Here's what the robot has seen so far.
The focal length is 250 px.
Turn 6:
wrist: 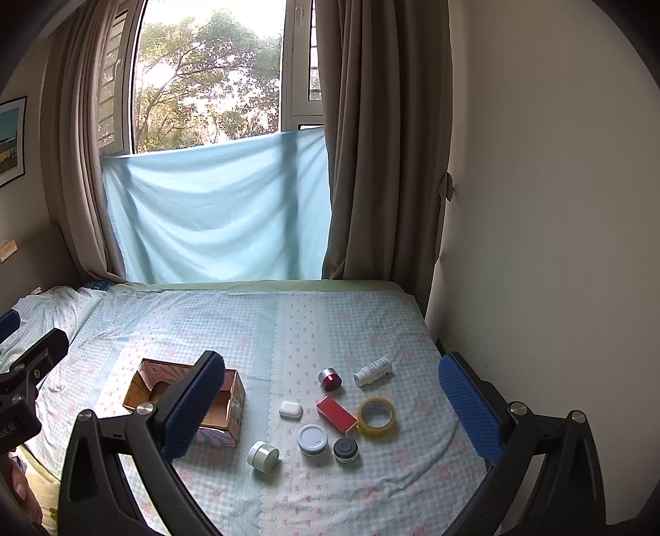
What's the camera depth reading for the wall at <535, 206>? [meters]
~0.462 m

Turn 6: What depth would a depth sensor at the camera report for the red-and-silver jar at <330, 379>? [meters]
~0.639 m

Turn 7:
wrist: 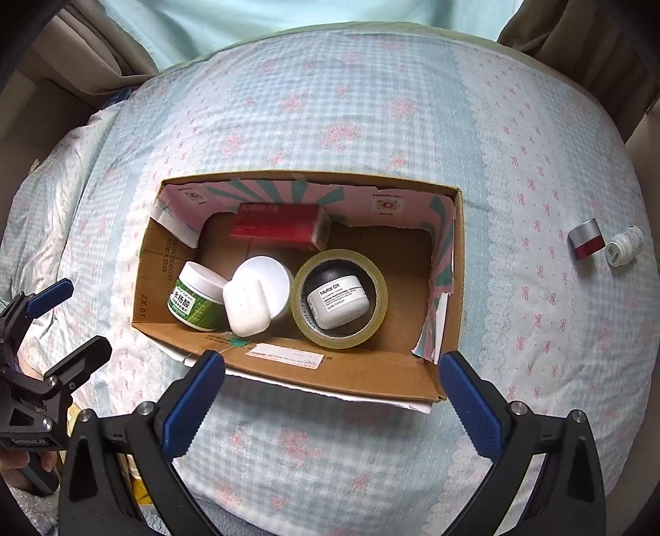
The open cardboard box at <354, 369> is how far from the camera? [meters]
~0.203 m

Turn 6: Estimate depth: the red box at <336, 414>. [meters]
~0.554 m

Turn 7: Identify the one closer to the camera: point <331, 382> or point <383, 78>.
Point <331, 382>

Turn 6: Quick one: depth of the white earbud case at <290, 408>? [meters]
~0.588 m

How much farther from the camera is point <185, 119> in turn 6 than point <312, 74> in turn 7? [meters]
0.558 m

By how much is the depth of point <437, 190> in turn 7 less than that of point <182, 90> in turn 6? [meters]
0.623 m

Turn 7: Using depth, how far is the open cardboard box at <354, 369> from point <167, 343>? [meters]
~0.184 m

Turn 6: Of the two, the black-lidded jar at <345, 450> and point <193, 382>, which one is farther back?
The black-lidded jar at <345, 450>

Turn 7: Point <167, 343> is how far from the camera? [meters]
~0.212 m

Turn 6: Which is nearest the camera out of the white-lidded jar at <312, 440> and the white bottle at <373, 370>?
The white-lidded jar

